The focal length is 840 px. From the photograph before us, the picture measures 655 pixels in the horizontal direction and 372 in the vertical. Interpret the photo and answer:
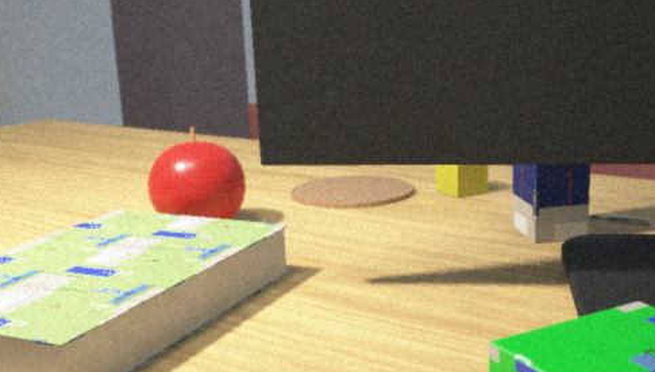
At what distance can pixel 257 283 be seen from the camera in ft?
1.566

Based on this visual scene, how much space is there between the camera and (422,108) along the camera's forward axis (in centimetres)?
43.6

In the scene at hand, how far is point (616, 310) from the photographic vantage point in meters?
0.339

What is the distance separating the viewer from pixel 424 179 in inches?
29.22

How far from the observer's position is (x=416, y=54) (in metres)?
0.430

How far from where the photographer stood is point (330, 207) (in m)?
0.656

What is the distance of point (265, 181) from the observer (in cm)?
76.0

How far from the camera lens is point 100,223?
52.4 cm
